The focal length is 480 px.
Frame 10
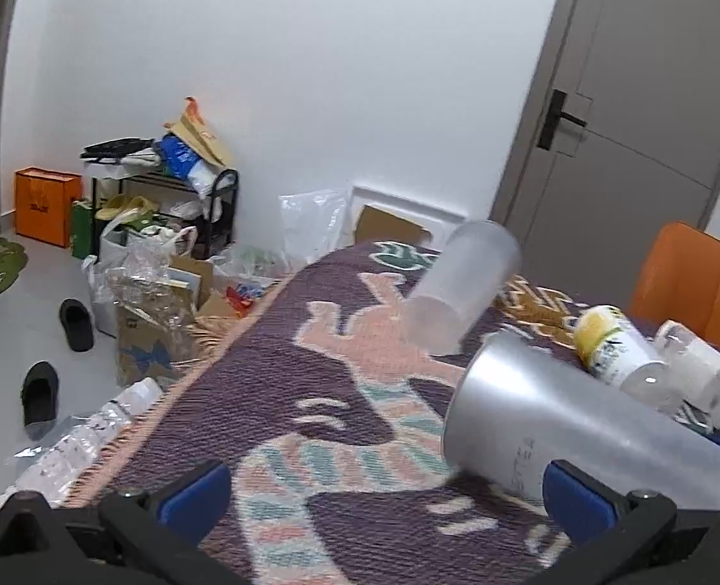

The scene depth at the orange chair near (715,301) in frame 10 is 0.811 m.
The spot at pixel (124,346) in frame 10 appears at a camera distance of 1.235 m.
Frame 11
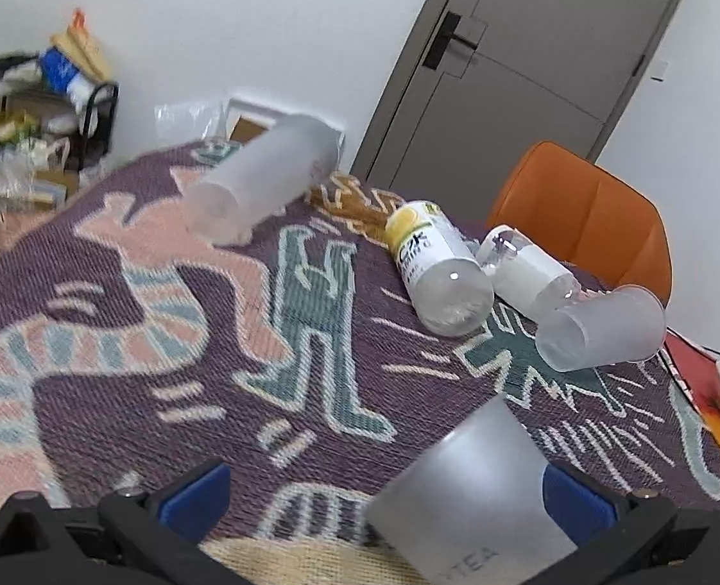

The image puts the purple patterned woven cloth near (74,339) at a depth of 0.230 m.
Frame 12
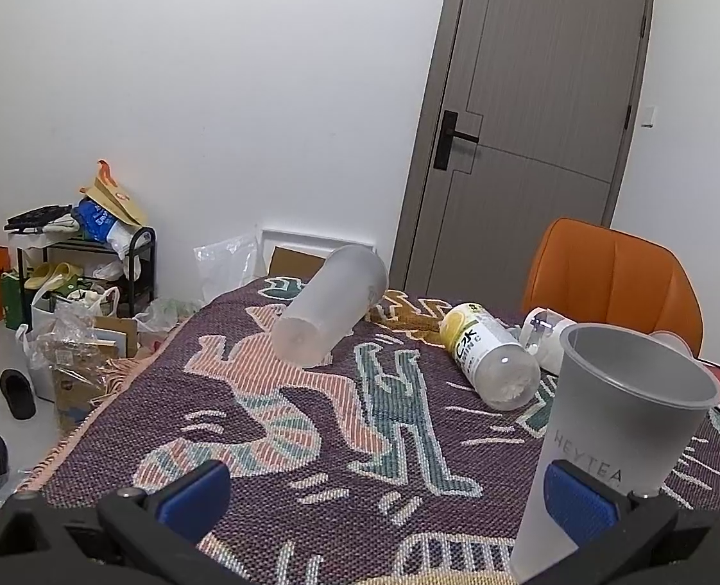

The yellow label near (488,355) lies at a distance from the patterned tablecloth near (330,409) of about 0.150 m.
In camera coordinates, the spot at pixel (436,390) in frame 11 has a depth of 0.312 m.
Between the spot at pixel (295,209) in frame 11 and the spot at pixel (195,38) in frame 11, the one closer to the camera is the spot at pixel (295,209) in frame 11.
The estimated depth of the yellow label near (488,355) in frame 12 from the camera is 0.420 m.
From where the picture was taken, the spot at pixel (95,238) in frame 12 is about 1.644 m away.
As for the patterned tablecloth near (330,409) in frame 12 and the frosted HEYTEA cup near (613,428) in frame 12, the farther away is the patterned tablecloth.
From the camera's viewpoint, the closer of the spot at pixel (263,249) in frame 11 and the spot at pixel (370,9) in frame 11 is the spot at pixel (263,249) in frame 11.
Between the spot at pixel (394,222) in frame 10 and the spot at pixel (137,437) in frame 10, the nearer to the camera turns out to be the spot at pixel (137,437) in frame 10.
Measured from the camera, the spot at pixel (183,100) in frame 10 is 1.804 m away.
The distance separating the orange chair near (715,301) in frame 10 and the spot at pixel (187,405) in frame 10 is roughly 1.013 m.
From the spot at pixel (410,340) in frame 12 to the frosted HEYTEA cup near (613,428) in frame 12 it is 0.370 m.
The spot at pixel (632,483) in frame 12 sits 0.179 m from the camera.
